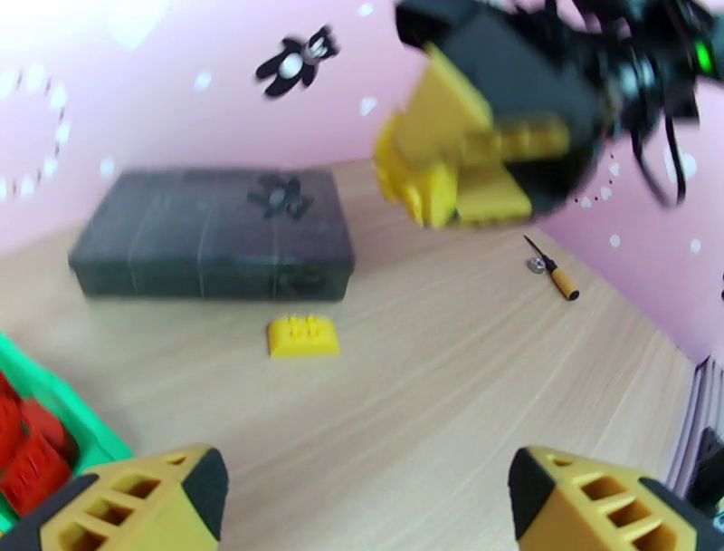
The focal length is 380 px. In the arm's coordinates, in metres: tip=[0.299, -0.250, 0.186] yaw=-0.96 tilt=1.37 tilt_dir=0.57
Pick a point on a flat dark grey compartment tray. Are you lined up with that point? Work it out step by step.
Flat dark grey compartment tray: at (214, 236)
Where the gripper would land if it went straight down: below the picture
Gap right in the picture: about -0.128 m
Gap up in the picture: about 0.255 m
Picture right, in the arm's axes = (cos(yaw), sin(yaw)) = (cos(-0.96), sin(-0.96)) = (0.574, -0.819)
Picture up, in the arm's axes = (-sin(yaw), cos(yaw)) = (0.819, 0.574)
Move = gap right * picture right + gap up * picture up = -0.128 * (0.574, -0.819) + 0.255 * (0.819, 0.574) = (0.135, 0.251) m
New position = tip + move = (0.299, -0.250) + (0.135, 0.251) = (0.434, 0.001) m
Length of the move = sqrt(0.135^2 + 0.251^2) = 0.285 m
Lined up (within 0.02 m)? 0.285 >= 0.02, so no
